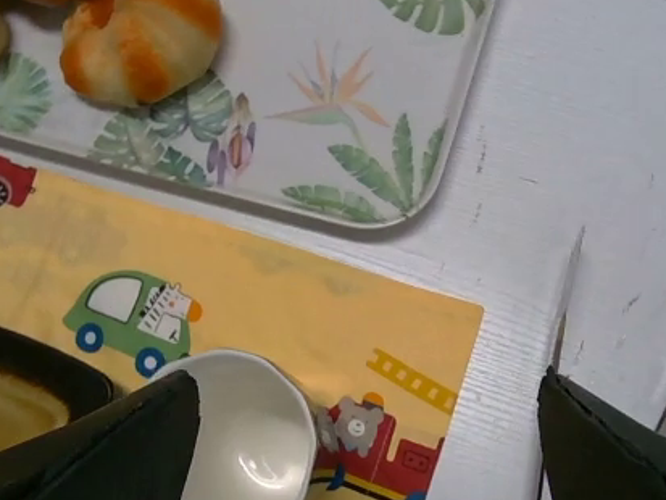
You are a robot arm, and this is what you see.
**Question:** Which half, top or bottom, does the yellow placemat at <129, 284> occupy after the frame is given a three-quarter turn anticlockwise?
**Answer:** Top.

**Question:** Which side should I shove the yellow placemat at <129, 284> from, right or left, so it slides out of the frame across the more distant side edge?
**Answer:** Left.

